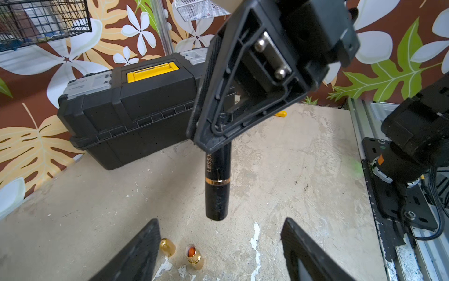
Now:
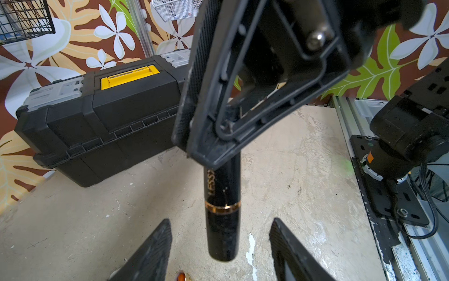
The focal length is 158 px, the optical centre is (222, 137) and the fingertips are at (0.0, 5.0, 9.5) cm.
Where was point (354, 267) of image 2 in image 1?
[354, 261]
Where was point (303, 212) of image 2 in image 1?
[308, 207]
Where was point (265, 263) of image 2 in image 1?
[268, 249]
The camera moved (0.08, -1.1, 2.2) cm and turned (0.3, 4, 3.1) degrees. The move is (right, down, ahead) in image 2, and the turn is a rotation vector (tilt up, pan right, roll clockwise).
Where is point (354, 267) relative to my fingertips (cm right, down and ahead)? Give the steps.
Same point in image 1: (354, 261)
Lens distortion: small
Without the rotation = (354, 261) rotated by (-0.3, -4, -3.1) degrees = (343, 249)
Shift in y = 249 - 267 = -18 px
Pixels from centre = 249 - 137 = 112 px
Depth = (focal length * move down - pixels from centre * move ahead) / shift = (158 * (-1.1) - 112 * 2.2) / (-18) = (-173.8 - 246.4) / (-18) = -420.2 / (-18) = 23.3 cm
Right of the camera ≈ 19.5 cm
Down from the camera ≈ 17.9 cm
Offset = (right, down, depth) - fingertips = (19.5, 17.9, 23.3) - (0.0, 5.0, 9.5) = (19.5, 12.9, 13.8) cm
Between the fingers? no
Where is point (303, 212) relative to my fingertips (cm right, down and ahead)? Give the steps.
Same point in image 1: (308, 207)
Lens distortion: small
Without the rotation = (308, 207) rotated by (-0.3, -4, -3.1) degrees = (298, 201)
Shift in y = 201 - 212 = -11 px
Pixels from centre = 201 - 137 = 64 px
Depth = (focal length * move down - pixels from centre * move ahead) / shift = (158 * (-1.1) - 64 * 2.2) / (-11) = (-173.8 - 140.8) / (-11) = -314.6 / (-11) = 28.6 cm
Right of the camera ≈ 14.7 cm
Down from the camera ≈ 12.7 cm
Offset = (right, down, depth) - fingertips = (14.7, 12.7, 28.6) - (0.0, 5.0, 9.5) = (14.7, 7.7, 19.1) cm
Between the fingers? no
